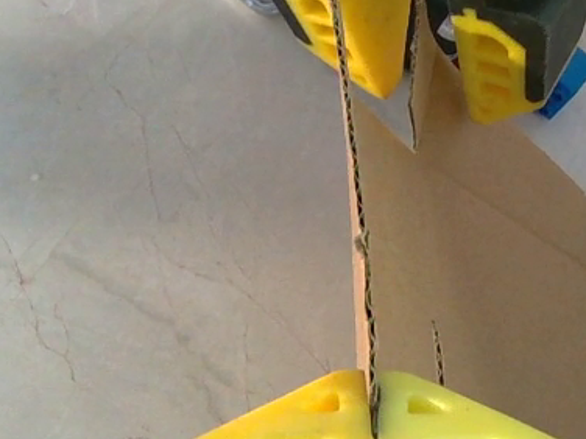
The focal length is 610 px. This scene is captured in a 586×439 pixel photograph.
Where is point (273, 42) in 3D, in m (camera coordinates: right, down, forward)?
(-0.012, -0.110, 0.378)

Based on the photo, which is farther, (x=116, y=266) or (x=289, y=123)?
(x=289, y=123)

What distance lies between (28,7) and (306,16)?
0.783 ft

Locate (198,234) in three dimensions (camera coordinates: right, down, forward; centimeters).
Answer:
(-4.7, 0.7, 32.2)

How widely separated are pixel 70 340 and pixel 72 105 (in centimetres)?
12.6

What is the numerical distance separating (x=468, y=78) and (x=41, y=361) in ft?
0.731

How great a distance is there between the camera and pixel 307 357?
30.6 centimetres

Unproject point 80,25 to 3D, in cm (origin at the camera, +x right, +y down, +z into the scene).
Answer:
(-12.1, -11.2, 35.9)

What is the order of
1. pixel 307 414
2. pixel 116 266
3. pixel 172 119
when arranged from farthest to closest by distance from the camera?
pixel 172 119 → pixel 116 266 → pixel 307 414

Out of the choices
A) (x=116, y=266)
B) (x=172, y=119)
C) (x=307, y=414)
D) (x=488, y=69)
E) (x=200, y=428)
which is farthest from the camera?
(x=172, y=119)

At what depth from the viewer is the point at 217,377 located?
0.296 meters

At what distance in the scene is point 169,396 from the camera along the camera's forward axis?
289 mm

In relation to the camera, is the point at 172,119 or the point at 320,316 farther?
the point at 172,119

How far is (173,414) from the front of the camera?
287 millimetres

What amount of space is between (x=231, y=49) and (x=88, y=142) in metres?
0.101

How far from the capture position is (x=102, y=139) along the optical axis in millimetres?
333

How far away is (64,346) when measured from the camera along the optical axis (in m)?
0.291

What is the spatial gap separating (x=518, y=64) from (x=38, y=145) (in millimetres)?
257

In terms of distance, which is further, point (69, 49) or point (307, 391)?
point (69, 49)

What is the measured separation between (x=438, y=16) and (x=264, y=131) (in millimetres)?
118

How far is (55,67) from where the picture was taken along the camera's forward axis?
13.60 inches

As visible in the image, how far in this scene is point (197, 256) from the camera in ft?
1.040

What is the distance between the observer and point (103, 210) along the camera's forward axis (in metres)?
0.318
